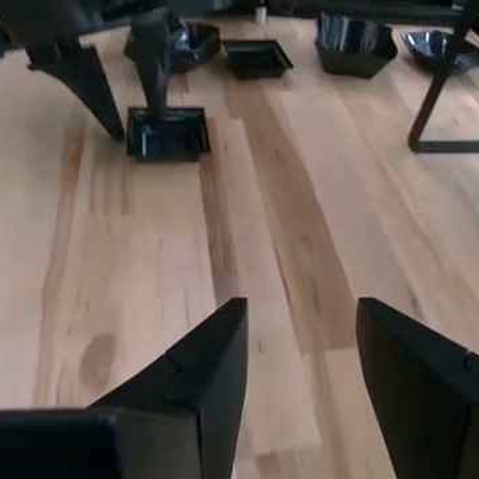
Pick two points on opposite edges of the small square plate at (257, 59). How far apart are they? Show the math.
True size ≈ 6.2 cm
Opposite edges: (228, 59), (288, 59)
Apparent size = 288 − 228 = 60 px
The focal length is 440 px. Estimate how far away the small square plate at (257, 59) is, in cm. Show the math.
Distance = focal length × true size ÷ apparent size = 440 × 6.2 ÷ 60 = 45.5 cm
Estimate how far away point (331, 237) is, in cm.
31.1
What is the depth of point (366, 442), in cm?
22.0
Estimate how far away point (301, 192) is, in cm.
33.7
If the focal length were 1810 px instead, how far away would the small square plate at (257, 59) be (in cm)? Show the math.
Distance = focal length × true size ÷ apparent size = 1810 × 6.2 ÷ 60 = 187.0 cm
